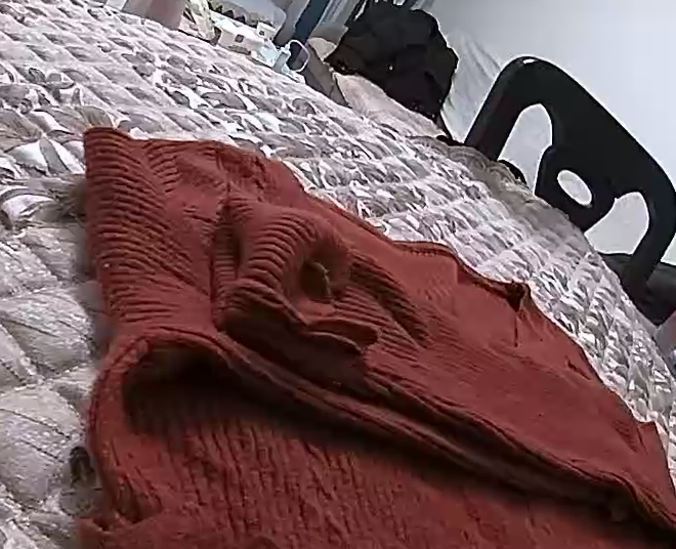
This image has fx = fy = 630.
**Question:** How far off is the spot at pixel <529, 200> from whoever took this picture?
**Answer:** ~68.2 cm

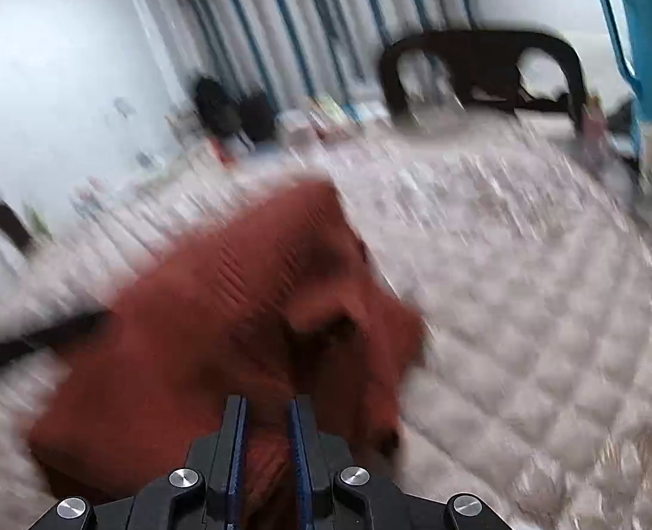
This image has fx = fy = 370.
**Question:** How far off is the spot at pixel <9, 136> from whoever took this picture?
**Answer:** ~124.9 cm

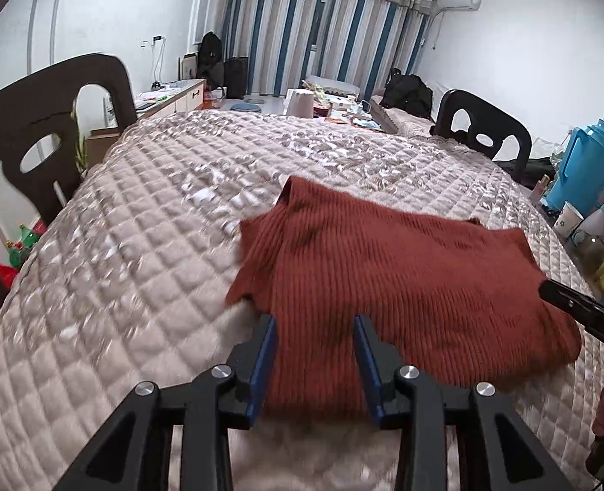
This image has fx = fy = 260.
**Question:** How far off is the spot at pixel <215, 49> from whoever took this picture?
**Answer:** ~245.0 cm

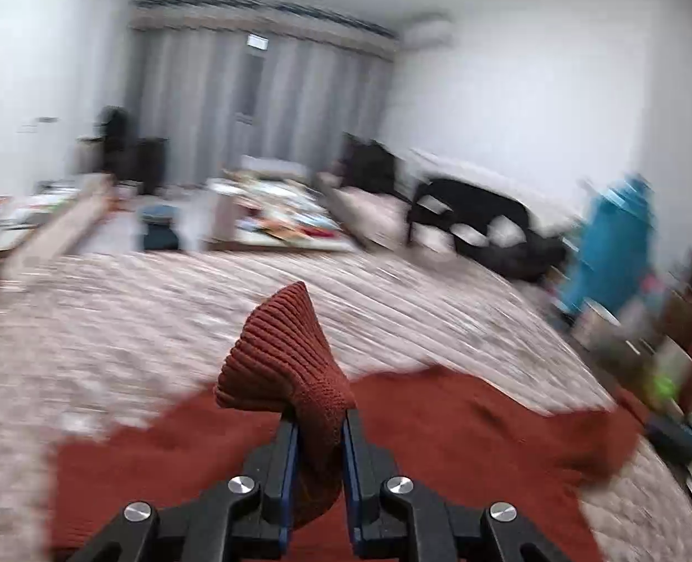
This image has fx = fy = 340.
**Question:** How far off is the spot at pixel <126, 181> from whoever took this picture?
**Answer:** ~271.3 cm

